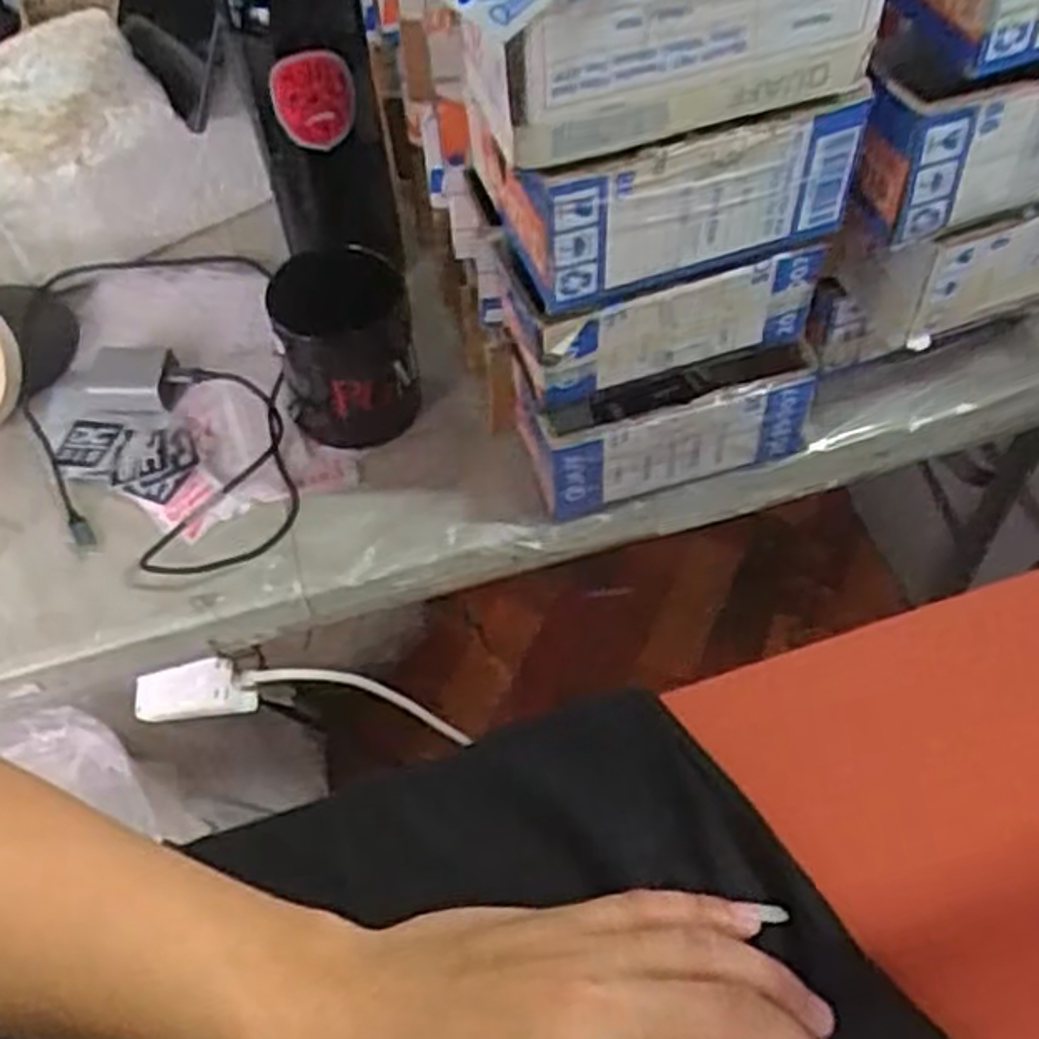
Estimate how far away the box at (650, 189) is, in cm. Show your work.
Edge pixels: (472, 154), (867, 121)
Physical size: about 18.4 cm
Size in the image = sqrt((867 - 472)^2 + (154 - 121)^2) = 396 px
Focal length: about 1050 px
Distance from the camera = focal length * physical size / size in the image = 1050 * 18.4 / 396 = 48.8 cm
